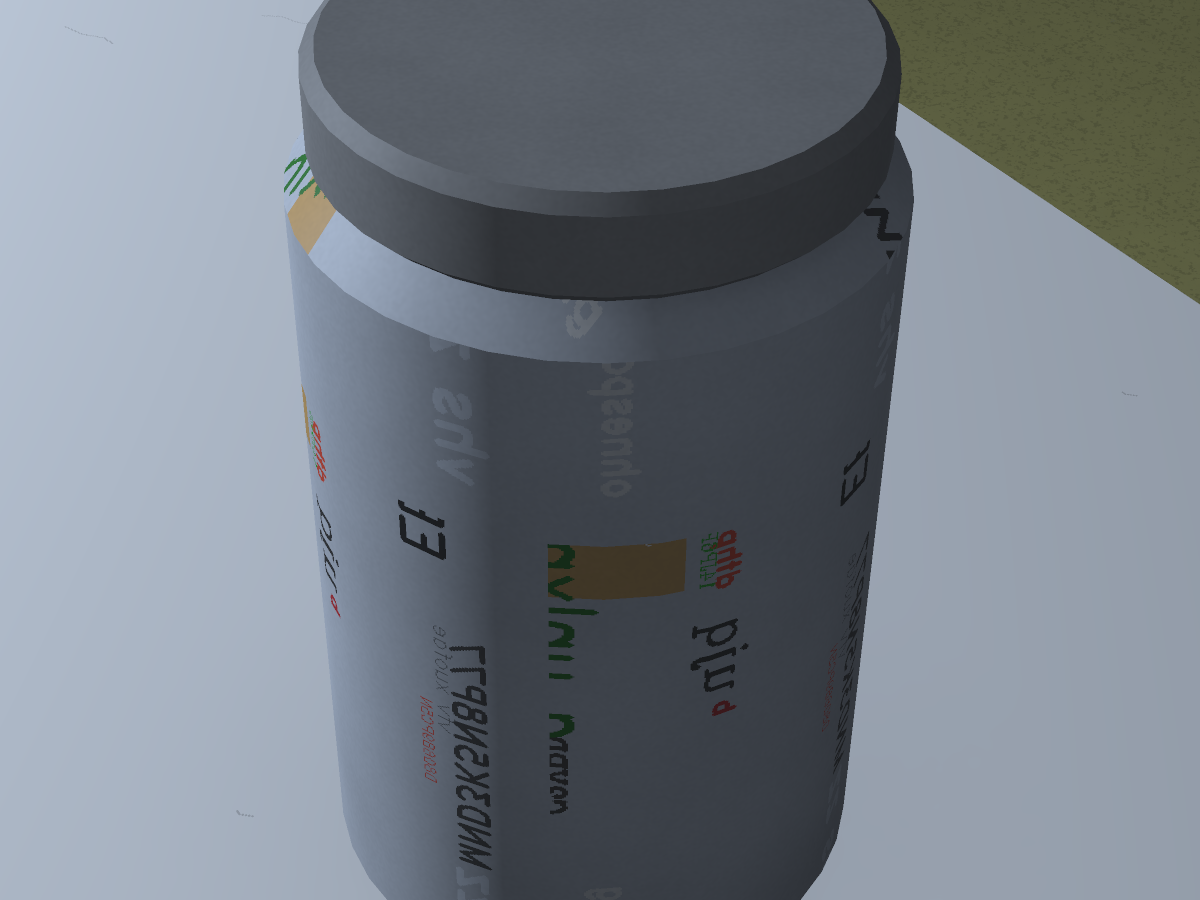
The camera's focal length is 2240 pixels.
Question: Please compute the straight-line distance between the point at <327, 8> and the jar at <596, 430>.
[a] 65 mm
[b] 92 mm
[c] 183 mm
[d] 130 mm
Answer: a

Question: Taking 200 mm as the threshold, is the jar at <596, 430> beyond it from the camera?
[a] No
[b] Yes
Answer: b

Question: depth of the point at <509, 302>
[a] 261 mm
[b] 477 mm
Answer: a

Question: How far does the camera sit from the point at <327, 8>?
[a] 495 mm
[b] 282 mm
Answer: b

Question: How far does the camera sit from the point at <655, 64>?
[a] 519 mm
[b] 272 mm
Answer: b

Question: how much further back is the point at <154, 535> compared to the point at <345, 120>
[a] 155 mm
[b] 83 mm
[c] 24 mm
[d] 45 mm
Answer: a

